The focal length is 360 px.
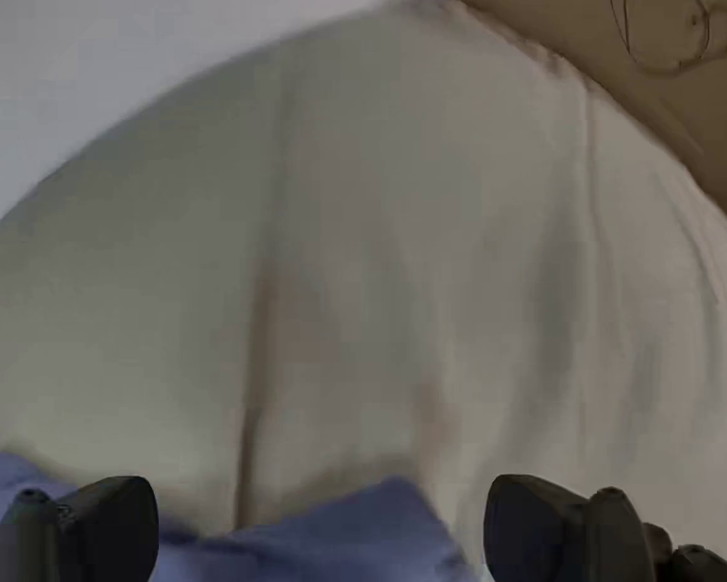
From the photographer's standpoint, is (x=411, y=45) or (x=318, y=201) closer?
(x=318, y=201)

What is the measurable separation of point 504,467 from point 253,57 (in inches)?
22.55

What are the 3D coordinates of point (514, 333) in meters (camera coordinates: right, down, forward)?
(0.077, 0.020, 0.172)

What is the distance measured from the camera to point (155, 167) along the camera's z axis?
34.4 centimetres

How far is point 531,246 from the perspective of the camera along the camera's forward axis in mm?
194

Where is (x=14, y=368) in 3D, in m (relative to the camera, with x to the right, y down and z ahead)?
(-0.367, 0.075, 0.249)

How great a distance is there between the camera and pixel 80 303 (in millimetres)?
263

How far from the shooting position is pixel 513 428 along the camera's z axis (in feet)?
0.489

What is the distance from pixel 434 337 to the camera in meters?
0.180

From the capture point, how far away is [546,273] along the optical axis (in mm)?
184

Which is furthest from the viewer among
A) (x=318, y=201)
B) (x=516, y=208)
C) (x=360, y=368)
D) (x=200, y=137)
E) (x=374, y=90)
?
(x=200, y=137)

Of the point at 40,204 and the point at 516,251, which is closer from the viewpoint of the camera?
the point at 516,251

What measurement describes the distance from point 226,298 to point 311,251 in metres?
0.064

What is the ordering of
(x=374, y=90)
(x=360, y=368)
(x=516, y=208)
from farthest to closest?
(x=374, y=90) → (x=516, y=208) → (x=360, y=368)

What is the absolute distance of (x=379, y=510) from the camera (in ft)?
0.459

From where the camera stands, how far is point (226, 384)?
0.625 ft

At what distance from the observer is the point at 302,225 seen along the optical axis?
239 mm

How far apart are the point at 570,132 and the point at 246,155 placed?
0.275 m

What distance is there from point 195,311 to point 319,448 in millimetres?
128

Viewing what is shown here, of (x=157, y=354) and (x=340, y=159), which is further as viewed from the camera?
(x=340, y=159)

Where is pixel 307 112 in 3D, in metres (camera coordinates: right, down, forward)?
(-0.050, -0.172, 0.317)

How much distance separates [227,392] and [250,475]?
50mm

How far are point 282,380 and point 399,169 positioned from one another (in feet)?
0.538
